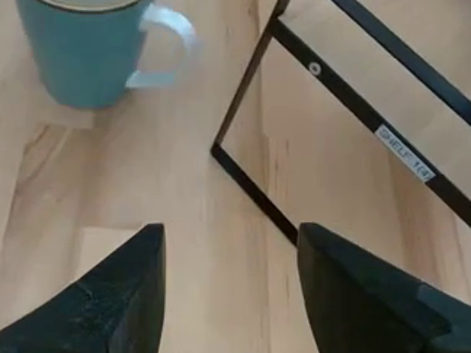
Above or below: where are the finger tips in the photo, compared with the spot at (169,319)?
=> Above
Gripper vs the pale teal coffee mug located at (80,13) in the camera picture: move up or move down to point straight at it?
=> Up
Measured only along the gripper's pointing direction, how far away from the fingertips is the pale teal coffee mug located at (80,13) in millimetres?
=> Approx. 190 millimeters
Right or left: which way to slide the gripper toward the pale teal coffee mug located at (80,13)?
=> Left
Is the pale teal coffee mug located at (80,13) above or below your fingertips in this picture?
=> Above
